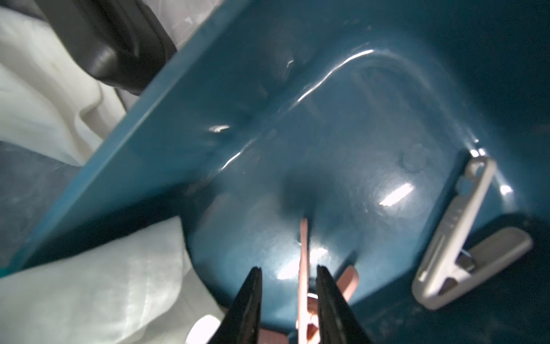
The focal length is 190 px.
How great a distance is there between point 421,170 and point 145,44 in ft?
0.525

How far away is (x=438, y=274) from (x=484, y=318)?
1.21 inches

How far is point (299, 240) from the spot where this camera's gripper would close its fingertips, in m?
0.030

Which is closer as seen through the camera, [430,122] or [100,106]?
[430,122]

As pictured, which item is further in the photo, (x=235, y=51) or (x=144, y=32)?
(x=144, y=32)

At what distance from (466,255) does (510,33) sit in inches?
3.66

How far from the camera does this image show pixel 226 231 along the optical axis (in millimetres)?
131

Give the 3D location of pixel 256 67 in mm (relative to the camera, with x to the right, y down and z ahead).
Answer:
(-11, -37, 75)

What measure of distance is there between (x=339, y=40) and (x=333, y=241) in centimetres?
10.4

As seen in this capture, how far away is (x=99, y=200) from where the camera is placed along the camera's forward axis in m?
0.076

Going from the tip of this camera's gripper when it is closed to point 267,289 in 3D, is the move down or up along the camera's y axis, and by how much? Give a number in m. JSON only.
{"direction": "down", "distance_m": 0.027}

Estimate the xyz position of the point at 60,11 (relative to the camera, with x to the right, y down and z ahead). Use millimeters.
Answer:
(-101, -66, 87)

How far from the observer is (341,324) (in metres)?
0.061

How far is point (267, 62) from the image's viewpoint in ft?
0.253

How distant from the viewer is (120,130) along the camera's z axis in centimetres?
6.1

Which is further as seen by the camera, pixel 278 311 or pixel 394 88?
pixel 278 311

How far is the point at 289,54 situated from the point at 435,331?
0.497 ft

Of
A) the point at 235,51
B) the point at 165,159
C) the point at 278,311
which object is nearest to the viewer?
the point at 235,51

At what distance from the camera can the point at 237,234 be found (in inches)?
5.12

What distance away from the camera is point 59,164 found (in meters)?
0.153

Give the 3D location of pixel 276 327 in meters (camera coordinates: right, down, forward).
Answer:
(-0.005, 0.104, 0.135)

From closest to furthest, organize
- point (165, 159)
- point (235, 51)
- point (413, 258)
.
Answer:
1. point (235, 51)
2. point (165, 159)
3. point (413, 258)

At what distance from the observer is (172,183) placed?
10.7 centimetres

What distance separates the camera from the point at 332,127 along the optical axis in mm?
108

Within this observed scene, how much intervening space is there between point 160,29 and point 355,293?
0.193 meters

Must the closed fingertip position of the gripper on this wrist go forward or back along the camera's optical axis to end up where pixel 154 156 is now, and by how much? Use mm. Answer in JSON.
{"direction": "back", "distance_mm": 18}

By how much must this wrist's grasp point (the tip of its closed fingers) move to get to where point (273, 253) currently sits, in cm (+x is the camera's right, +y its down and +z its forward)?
(-0.7, 0.2, 3.2)
